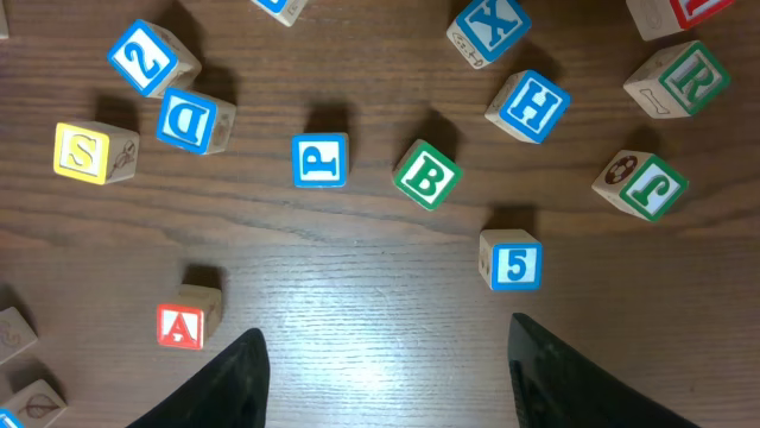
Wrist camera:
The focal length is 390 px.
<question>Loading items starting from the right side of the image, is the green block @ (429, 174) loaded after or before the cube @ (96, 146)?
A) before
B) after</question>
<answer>A)</answer>
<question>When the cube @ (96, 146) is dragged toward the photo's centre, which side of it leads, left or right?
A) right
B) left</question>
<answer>A)</answer>
